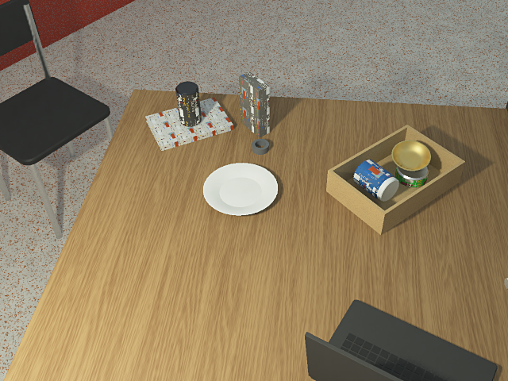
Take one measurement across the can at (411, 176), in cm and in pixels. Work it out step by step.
Real span ~ 8.1 cm
Endpoints: (395, 176), (427, 176)
Span in the image = 427 - 395 = 32 px
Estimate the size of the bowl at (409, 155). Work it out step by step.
Real span ~ 9.9 cm
Endpoints: (392, 155), (430, 155)
Span in the image = 430 - 392 = 38 px
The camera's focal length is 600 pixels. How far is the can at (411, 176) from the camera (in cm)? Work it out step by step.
Distance from the camera = focal length * real span / span in the image = 600 * 8.1 / 32 = 151.9 cm
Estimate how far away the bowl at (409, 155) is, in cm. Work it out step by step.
Distance from the camera = focal length * real span / span in the image = 600 * 9.9 / 38 = 156.3 cm
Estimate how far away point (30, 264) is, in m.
2.52
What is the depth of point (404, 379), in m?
1.21
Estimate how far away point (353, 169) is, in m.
1.62
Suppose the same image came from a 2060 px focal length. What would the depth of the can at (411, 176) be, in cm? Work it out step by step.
Distance from the camera = focal length * real span / span in the image = 2060 * 8.1 / 32 = 521.4 cm
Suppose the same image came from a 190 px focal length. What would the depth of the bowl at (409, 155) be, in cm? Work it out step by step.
Distance from the camera = focal length * real span / span in the image = 190 * 9.9 / 38 = 49.5 cm
